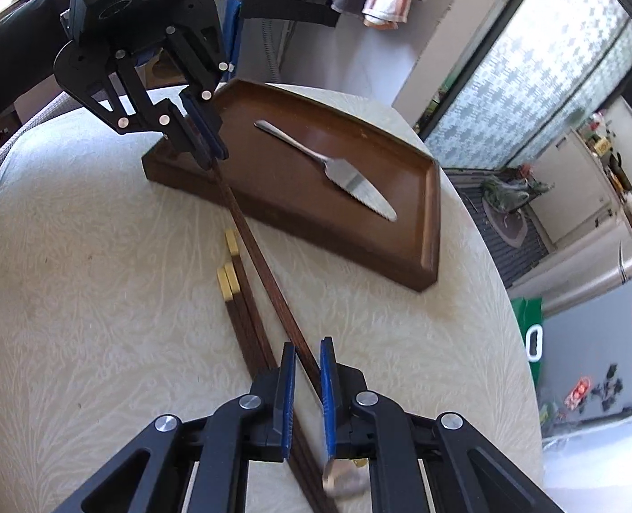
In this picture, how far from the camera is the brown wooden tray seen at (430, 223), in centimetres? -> Maybe 26.4cm.
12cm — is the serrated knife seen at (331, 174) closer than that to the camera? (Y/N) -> N.
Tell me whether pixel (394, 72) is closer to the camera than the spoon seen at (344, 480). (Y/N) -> N.
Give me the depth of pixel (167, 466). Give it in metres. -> Close to 0.046m.
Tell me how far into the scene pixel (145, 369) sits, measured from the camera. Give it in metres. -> Estimated at 0.152m.
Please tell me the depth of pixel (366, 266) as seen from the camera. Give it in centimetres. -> 23.7cm from the camera.
